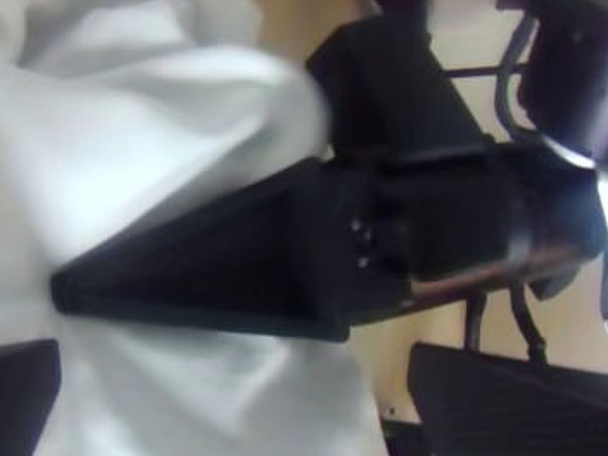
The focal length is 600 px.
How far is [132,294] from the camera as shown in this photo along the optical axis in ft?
0.501

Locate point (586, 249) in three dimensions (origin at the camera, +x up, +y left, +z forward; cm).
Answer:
(-0.9, -11.0, 21.4)

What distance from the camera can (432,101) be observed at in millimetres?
196

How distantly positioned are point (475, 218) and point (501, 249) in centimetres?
1.7

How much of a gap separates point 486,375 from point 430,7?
352 mm

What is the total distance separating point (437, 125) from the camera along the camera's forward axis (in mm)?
193

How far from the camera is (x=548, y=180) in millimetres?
202

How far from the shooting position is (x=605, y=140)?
0.176 meters

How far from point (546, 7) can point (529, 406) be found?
0.146m

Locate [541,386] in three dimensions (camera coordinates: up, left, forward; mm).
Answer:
(-21, -31, 72)

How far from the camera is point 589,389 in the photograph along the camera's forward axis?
6.6cm

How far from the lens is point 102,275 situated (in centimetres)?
15.2

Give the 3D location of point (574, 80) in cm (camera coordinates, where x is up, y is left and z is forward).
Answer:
(4.6, -8.7, 17.2)

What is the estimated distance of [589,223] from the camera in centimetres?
20.8

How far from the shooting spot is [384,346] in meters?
0.451
